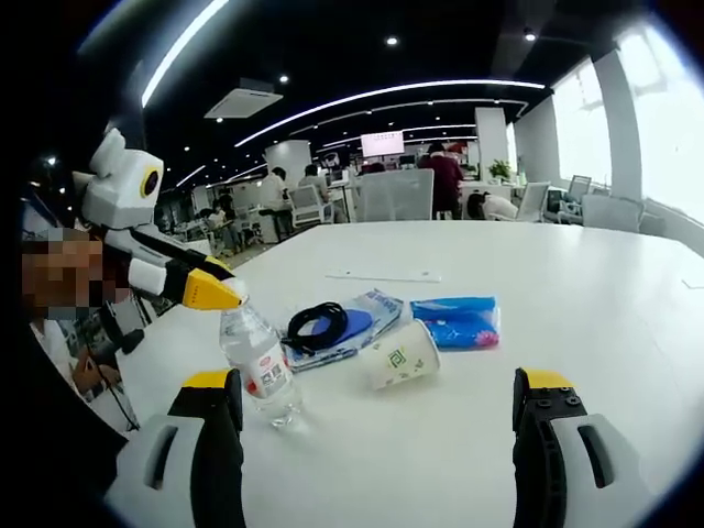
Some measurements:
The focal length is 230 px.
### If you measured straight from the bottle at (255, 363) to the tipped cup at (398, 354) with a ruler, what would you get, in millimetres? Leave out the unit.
157

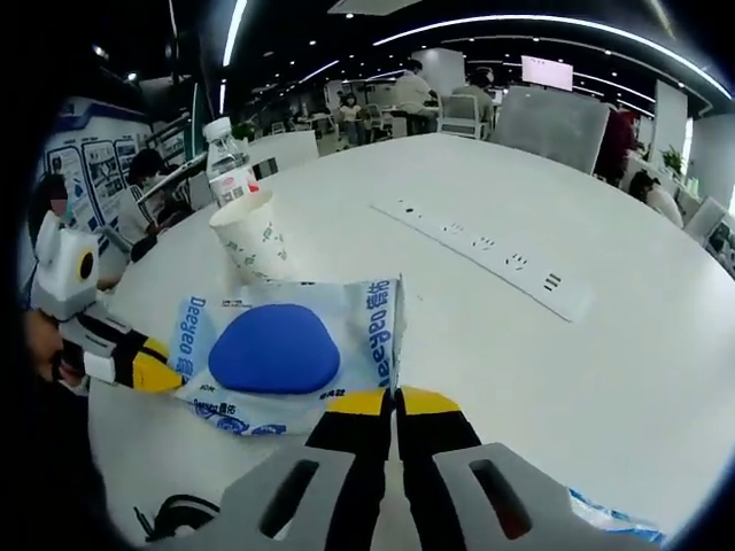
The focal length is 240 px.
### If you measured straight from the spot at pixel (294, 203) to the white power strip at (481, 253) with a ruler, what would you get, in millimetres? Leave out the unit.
332

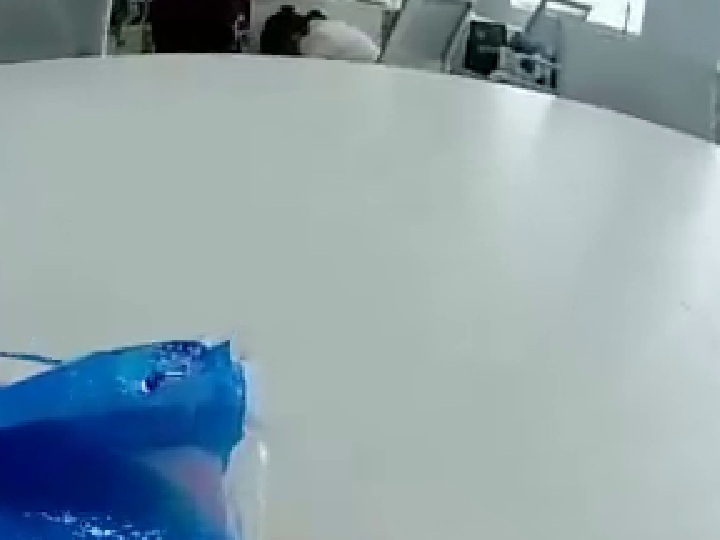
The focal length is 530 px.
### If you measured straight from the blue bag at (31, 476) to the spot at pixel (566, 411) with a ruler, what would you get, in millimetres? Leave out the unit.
203

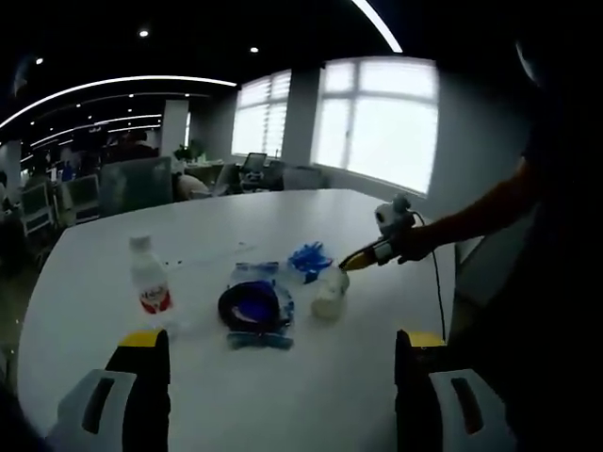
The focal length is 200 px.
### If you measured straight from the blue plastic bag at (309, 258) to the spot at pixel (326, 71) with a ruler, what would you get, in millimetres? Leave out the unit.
3314

